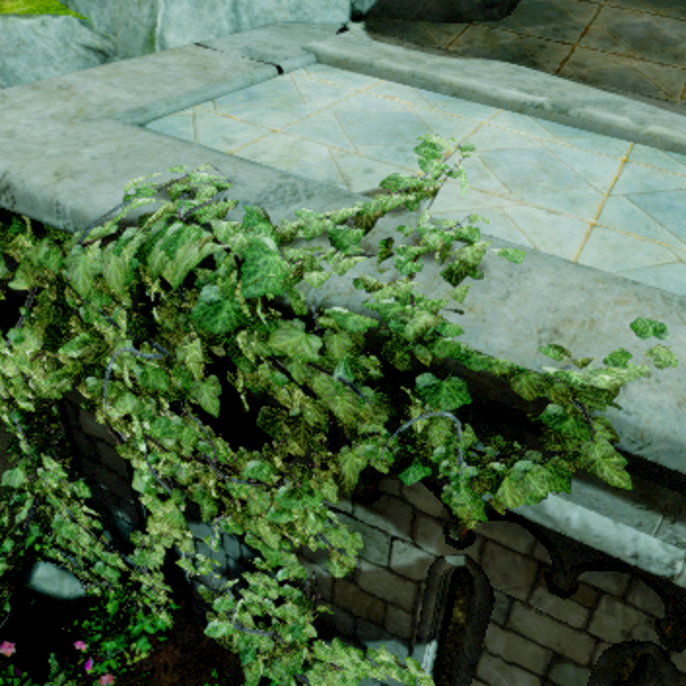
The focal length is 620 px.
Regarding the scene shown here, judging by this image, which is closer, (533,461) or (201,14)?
(533,461)

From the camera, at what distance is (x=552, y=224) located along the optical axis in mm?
2925

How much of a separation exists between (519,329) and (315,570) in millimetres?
2632

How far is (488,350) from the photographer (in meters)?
2.10

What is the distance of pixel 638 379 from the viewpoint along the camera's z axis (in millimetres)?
1990

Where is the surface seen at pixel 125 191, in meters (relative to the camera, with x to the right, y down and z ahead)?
(-0.88, -0.64, 2.69)

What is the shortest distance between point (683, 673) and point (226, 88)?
420cm

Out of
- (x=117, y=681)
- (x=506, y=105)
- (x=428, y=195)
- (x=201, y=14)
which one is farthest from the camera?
(x=117, y=681)

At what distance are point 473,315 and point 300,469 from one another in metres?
1.40

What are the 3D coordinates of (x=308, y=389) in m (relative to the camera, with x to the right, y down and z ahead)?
(-0.12, 0.16, 2.52)

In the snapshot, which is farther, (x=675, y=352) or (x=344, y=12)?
(x=344, y=12)

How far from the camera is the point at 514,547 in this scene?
3.11 metres

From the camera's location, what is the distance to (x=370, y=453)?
6.78 feet

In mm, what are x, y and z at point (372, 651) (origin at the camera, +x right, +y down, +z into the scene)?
(221, 1820, 4076)

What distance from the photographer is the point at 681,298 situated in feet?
7.70

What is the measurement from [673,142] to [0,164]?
12.5 ft

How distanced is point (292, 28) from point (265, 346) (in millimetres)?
4066

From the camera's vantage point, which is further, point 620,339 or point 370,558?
point 370,558

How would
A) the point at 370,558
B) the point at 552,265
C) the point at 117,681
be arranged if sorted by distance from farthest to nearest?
1. the point at 117,681
2. the point at 370,558
3. the point at 552,265

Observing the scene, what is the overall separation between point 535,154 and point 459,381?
2090mm

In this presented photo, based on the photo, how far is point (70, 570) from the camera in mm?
5720

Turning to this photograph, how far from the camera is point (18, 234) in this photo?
315cm

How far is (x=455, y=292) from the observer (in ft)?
7.57
